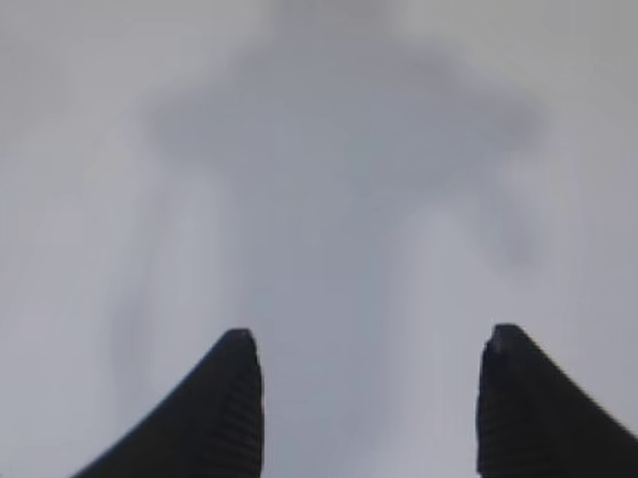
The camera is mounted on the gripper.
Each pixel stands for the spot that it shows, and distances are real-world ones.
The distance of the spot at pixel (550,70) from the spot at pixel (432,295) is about 109 mm.
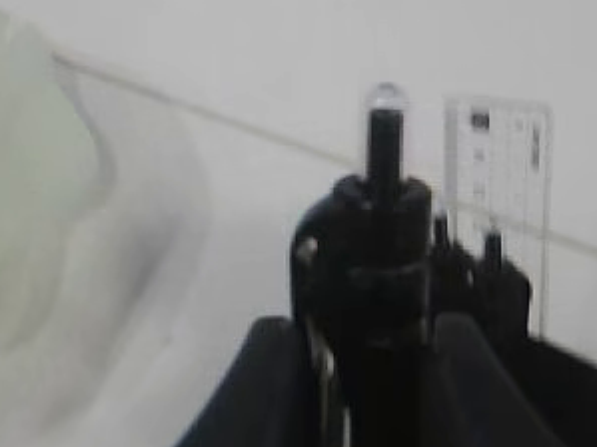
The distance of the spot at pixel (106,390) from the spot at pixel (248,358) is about 289 mm.
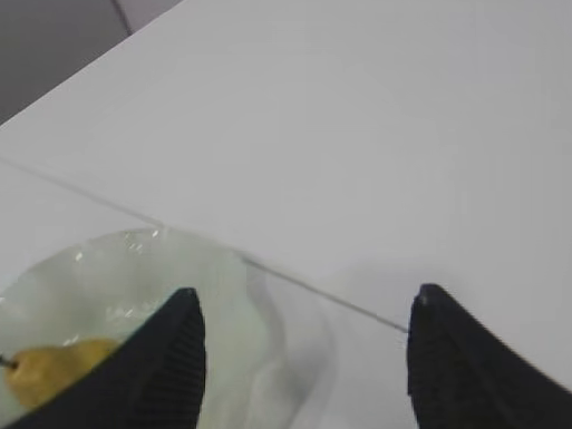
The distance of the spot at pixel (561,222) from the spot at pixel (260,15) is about 572 mm.
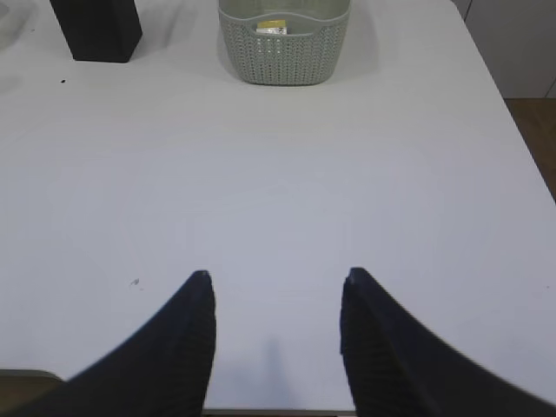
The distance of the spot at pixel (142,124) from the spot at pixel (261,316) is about 266 mm.
